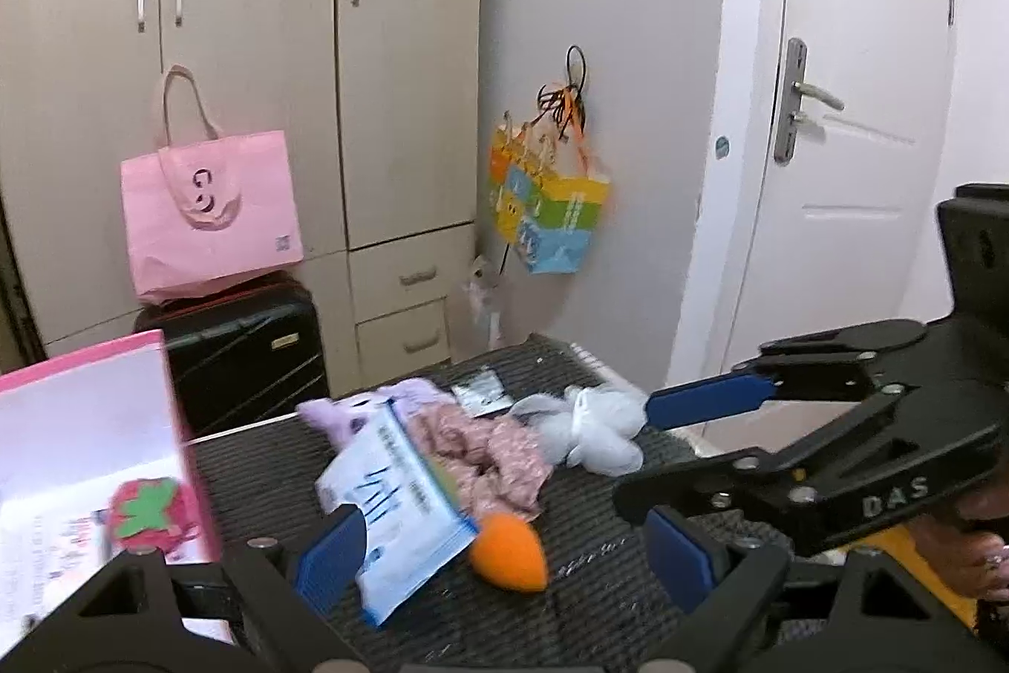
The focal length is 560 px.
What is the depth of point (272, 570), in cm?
8.7
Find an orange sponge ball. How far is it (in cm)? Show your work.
Pixel: (507, 557)
Edge pixels: (498, 586), (529, 525)
Apparent size = √((529 - 498)² + (586 - 525)²) = 68 px
Physical size ≈ 4.0 cm
Depth = focal length · physical size / apparent size = 560 · 4.0 / 68 = 32.9 cm
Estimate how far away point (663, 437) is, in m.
0.440
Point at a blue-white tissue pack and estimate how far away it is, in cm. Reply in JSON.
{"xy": [416, 527], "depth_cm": 29.0}
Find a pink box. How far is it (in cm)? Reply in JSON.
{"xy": [61, 433], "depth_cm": 31.7}
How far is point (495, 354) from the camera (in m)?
0.516
